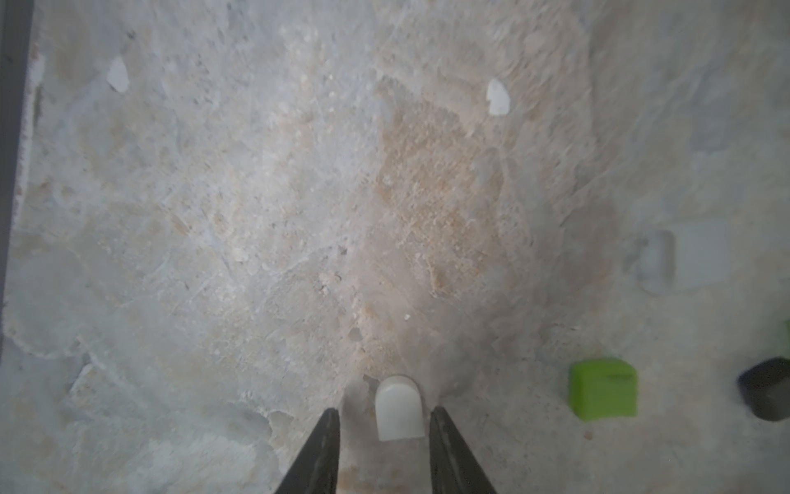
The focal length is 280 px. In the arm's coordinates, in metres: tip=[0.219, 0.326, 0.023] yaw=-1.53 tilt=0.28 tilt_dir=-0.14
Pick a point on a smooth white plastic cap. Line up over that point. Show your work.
Smooth white plastic cap: pixel (400, 408)
Spot straight below the gripper: (384, 406)
Error right in the picture: about 0.006 m
Error up in the picture: about 0.000 m
Picture right, in the arm's axes = (cos(yaw), sin(yaw)) = (cos(-1.53), sin(-1.53)) = (0.041, -0.999)
Picture up, in the arm's axes = (-sin(yaw), cos(yaw)) = (0.999, 0.041)
Move = error right * picture right + error up * picture up = 0.006 * (0.041, -0.999) + 0.000 * (0.999, 0.041) = (0.000, -0.006) m
Goal = tip + move = (0.219, 0.326) + (0.000, -0.006) = (0.219, 0.320) m
Distance to move = sqrt(0.000^2 + (-0.006)^2) = 0.006 m
Lined up to begin with (within 0.02 m)? 0.006 < 0.02, so yes
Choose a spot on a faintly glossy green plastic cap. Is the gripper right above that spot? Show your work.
Faintly glossy green plastic cap: pixel (602, 388)
Spot straight below the gripper: (384, 406)
Error right in the picture: about 0.075 m
Error up in the picture: about 0.012 m
Picture right, in the arm's axes = (cos(yaw), sin(yaw)) = (cos(-1.53), sin(-1.53)) = (0.041, -0.999)
Picture up, in the arm's axes = (-sin(yaw), cos(yaw)) = (0.999, 0.041)
Move = error right * picture right + error up * picture up = 0.075 * (0.041, -0.999) + 0.012 * (0.999, 0.041) = (0.015, -0.074) m
Goal = tip + move = (0.219, 0.326) + (0.015, -0.074) = (0.234, 0.252) m
Distance to move = sqrt(0.015^2 + (-0.074)^2) = 0.076 m
Lined up (within 0.02 m)? 0.076 >= 0.02, so no
